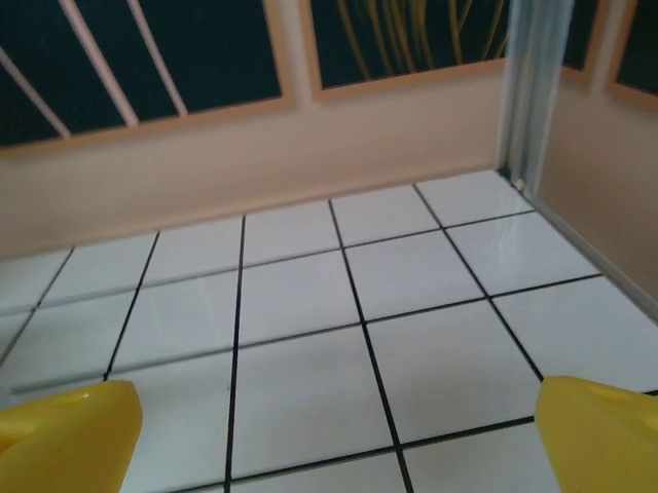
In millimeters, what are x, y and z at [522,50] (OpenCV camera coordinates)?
(208, -215, 431)

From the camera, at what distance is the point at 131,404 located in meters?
0.09

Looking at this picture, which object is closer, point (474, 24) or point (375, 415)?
point (375, 415)

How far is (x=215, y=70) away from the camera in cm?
41.6

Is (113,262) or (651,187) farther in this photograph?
(113,262)

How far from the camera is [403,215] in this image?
42.6 centimetres

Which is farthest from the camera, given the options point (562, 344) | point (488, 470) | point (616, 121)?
point (616, 121)

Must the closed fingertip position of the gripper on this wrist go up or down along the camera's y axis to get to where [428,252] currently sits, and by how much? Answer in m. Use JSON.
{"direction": "up", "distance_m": 0.033}

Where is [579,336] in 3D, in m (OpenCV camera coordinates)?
(0.173, 0.059, 0.277)

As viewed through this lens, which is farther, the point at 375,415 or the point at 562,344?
the point at 562,344

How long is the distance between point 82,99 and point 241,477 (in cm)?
39.5

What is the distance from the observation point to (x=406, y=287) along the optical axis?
0.34 metres

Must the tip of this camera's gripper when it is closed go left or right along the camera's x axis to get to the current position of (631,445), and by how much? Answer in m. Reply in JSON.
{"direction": "right", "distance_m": 0.047}

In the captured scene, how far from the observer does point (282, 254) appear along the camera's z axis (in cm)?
40.0

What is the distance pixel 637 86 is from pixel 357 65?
25.4 centimetres

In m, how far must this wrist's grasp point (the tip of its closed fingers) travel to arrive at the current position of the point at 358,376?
0.19

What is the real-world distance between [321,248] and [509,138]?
27.9cm

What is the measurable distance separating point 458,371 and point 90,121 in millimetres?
431

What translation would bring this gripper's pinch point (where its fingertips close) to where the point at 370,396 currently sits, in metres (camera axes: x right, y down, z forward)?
(0.025, 0.060, 0.169)

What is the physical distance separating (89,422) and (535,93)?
50.2cm

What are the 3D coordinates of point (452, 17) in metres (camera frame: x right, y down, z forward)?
(0.129, -0.242, 0.419)

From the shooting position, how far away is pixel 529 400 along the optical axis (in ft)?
0.81

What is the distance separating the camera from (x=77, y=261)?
44.1cm

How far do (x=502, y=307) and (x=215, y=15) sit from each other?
0.37m

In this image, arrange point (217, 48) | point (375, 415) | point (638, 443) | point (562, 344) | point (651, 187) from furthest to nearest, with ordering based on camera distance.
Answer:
1. point (217, 48)
2. point (651, 187)
3. point (562, 344)
4. point (375, 415)
5. point (638, 443)

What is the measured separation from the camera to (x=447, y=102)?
0.47 metres

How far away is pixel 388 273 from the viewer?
0.36 metres
